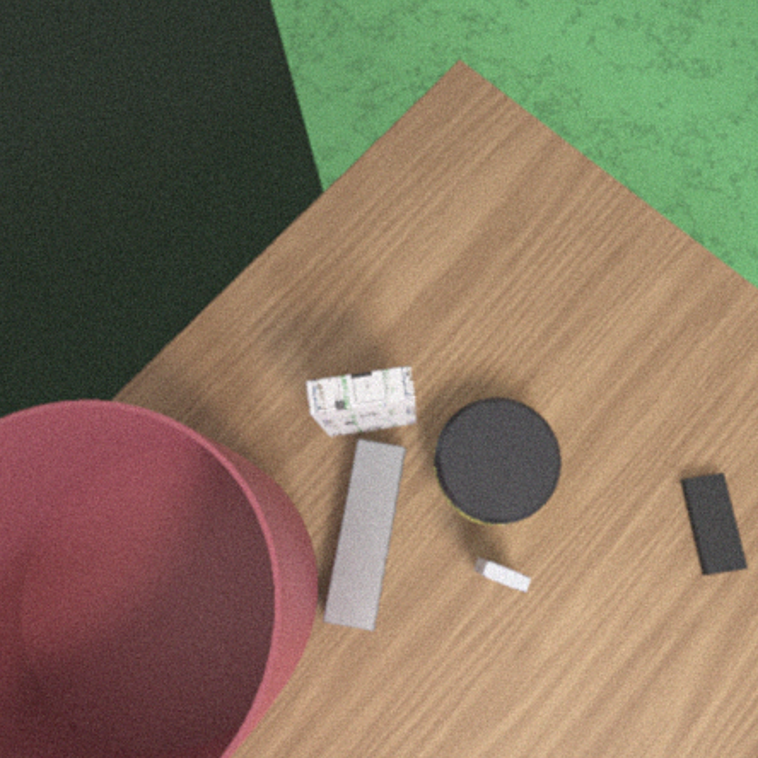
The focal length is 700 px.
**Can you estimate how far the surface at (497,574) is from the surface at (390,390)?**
12.7 cm.

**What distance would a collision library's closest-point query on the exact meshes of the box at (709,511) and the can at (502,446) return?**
8.9 cm.

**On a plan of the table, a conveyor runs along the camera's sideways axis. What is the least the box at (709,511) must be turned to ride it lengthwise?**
82°.

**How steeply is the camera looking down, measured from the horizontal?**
77°.

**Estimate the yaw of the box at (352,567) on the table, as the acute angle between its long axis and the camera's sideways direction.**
80°.

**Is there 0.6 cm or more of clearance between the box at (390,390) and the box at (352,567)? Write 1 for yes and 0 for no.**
1

